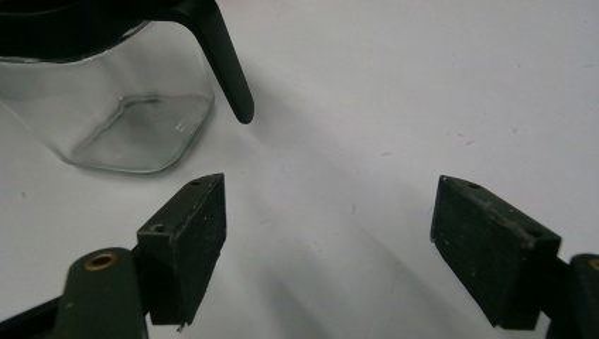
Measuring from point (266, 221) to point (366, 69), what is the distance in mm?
124

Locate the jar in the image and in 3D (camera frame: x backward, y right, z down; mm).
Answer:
(133, 120), at (-182, -99, -29)

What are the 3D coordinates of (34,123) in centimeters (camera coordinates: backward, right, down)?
(-13.6, -11.8, -2.0)

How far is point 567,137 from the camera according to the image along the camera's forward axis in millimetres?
150

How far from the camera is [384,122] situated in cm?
16.8

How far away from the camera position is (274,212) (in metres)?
0.14

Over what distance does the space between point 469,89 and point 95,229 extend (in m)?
0.21

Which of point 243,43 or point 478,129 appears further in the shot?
point 243,43

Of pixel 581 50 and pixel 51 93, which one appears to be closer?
pixel 51 93

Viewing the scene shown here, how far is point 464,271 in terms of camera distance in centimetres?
7.8

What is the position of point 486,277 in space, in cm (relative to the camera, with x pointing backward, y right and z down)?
(-7.0, 4.3, 2.5)

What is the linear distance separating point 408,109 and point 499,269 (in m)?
0.12

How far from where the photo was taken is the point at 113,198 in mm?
148

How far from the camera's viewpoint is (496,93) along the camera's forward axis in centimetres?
17.5

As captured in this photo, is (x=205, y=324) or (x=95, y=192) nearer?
(x=205, y=324)

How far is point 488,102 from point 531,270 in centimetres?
13.9

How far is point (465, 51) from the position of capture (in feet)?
0.67

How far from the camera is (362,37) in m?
0.23
